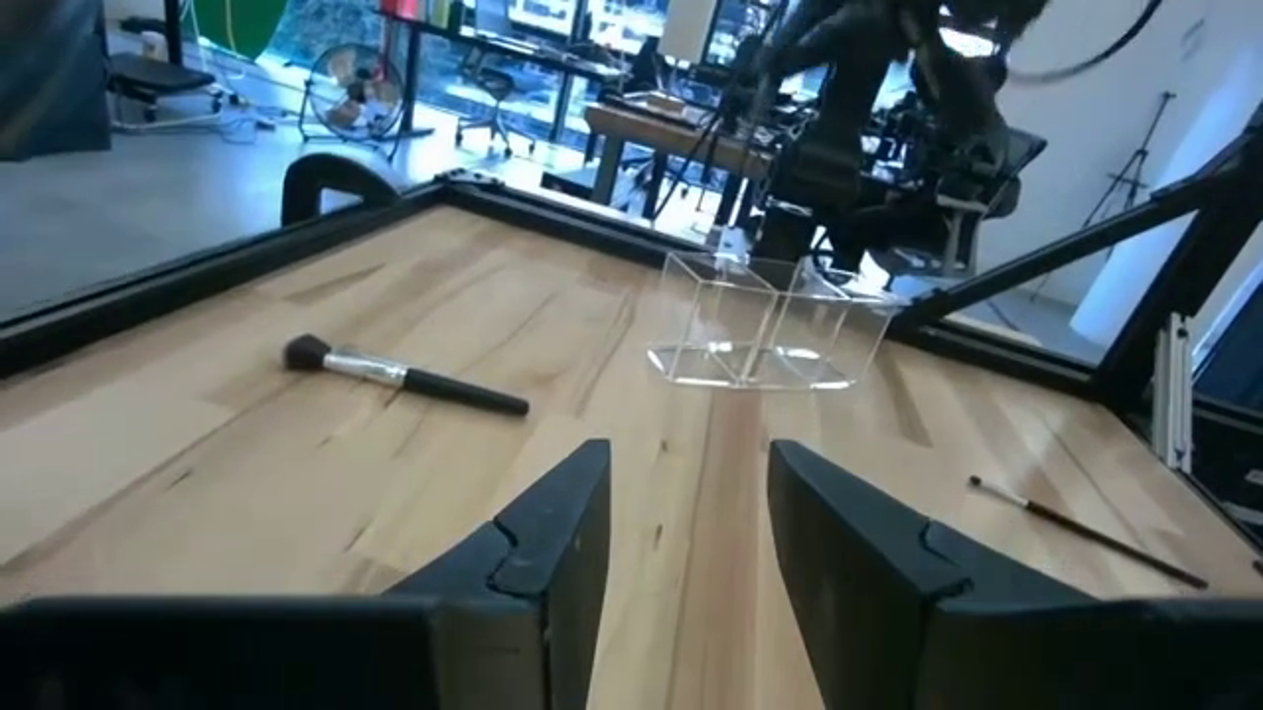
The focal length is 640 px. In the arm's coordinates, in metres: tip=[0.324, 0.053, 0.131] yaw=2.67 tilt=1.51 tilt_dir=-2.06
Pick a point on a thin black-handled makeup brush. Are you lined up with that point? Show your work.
Thin black-handled makeup brush: at (312, 355)
Going straight down, the gripper lands: below the picture
Offset right in the picture ≈ -0.174 m
Offset up in the picture ≈ 0.239 m
Picture right, in the arm's axes = (cos(yaw), sin(yaw)) = (cos(2.67), sin(2.67)) = (-0.891, 0.454)
Picture up, in the arm's axes = (-sin(yaw), cos(yaw)) = (-0.454, -0.891)
Move = offset right × picture right + offset up × picture up = -0.174 × (-0.891, 0.454) + 0.239 × (-0.454, -0.891) = (0.047, -0.292) m
Goal = tip + move = (0.324, 0.053) + (0.047, -0.292) = (0.371, -0.239) m
Length of the move = √(0.047² + (-0.292)²) = 0.296 m
Lined up (within 0.02 m)? 0.296 ≥ 0.02, so no
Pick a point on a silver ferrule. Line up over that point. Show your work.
Silver ferrule: at (352, 363)
Going straight down, the gripper lands: below the picture
Offset right in the picture ≈ -0.153 m
Offset up in the picture ≈ 0.243 m
Picture right, in the arm's axes = (cos(yaw), sin(yaw)) = (cos(2.67), sin(2.67)) = (-0.891, 0.454)
Picture up, in the arm's axes = (-sin(yaw), cos(yaw)) = (-0.454, -0.891)
Move = offset right × picture right + offset up × picture up = -0.153 × (-0.891, 0.454) + 0.243 × (-0.454, -0.891) = (0.026, -0.286) m
Goal = tip + move = (0.324, 0.053) + (0.026, -0.286) = (0.350, -0.233) m
Length of the move = √(0.026² + (-0.286)²) = 0.287 m
Lined up already (within 0.02 m)? 0.287 ≥ 0.02, so no
